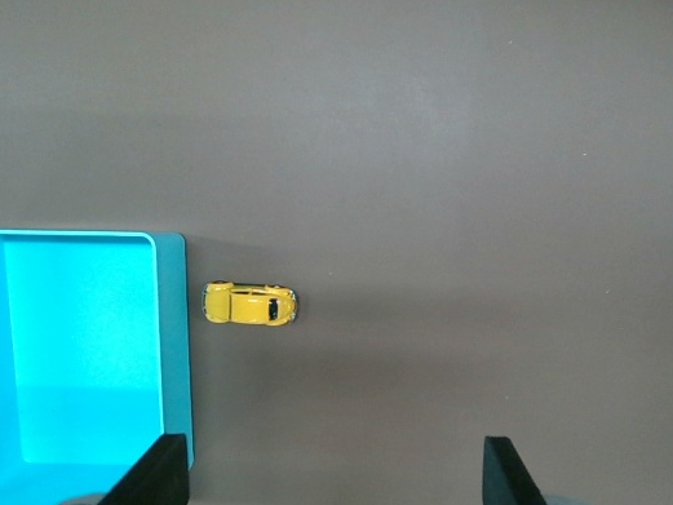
Say the depth of the surface at [544, 165].
22.3 inches

How far back from the lens is the surface at [638, 401]?
23.3 inches

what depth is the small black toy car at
No small black toy car in view, so I can't say.

